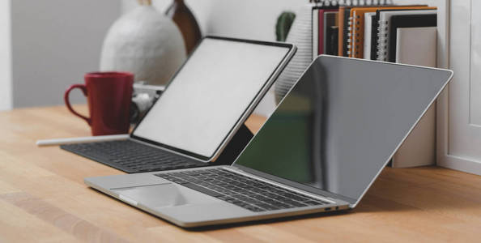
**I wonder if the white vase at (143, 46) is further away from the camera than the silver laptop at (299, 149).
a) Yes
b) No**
a

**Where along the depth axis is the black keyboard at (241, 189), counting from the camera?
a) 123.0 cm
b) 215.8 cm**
a

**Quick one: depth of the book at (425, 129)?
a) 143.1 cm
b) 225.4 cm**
a

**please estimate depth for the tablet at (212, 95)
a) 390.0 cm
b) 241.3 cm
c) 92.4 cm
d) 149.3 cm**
d

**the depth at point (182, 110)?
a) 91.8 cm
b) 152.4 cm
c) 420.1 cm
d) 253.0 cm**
b

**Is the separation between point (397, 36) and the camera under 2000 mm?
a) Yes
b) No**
a

